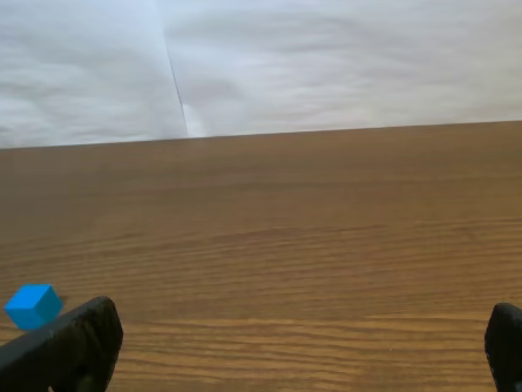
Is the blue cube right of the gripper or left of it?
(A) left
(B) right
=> (A) left
